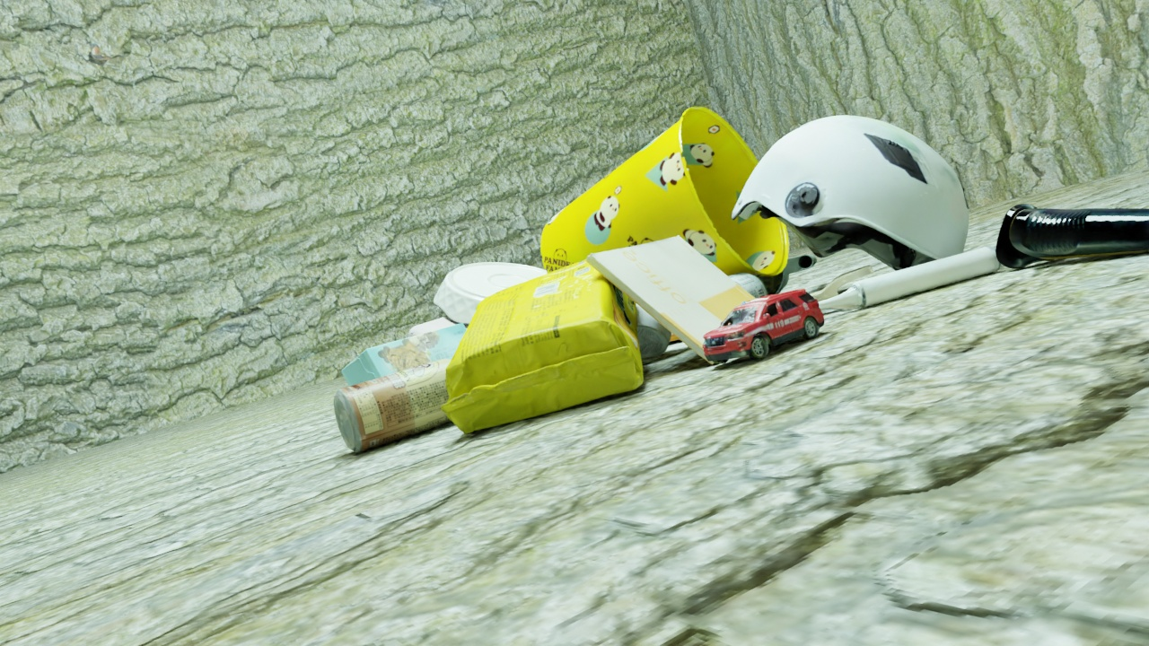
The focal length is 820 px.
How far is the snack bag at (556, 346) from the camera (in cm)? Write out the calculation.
Edges: (446, 369), (636, 318)
Real size ≈ 17.5 cm
Apparent size = √((636 − 446)² + (369 − 318)²) = 197 px
Distance = focal length × real size ÷ apparent size = 820 × 17.5 ÷ 197 = 72.8 cm
